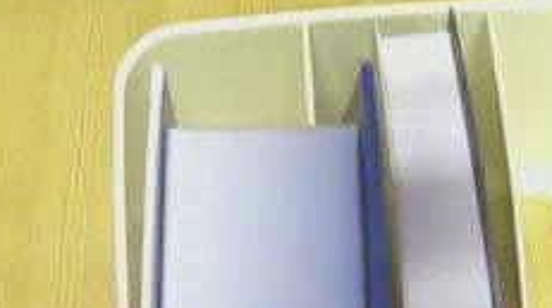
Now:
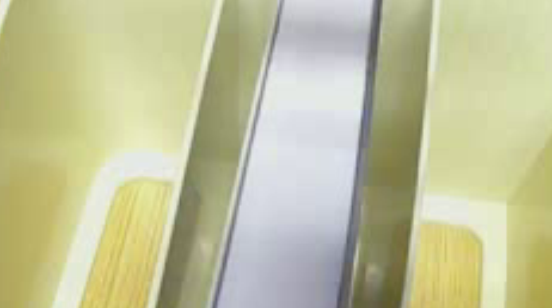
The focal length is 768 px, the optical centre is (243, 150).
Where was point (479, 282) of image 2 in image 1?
out of view
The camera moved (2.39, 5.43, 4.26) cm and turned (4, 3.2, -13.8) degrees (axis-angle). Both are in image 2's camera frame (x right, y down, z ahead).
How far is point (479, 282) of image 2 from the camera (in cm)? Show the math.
Match in image 1: out of view, so can't triangulate
Depth by eye ~ 38.6 cm
